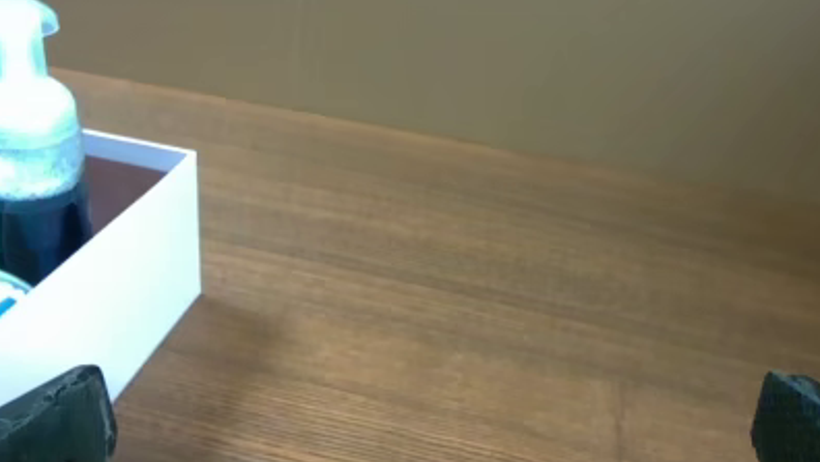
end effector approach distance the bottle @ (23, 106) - 21 cm
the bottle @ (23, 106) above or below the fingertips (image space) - above
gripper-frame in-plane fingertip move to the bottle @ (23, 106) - left: 19 cm, then down: 3 cm
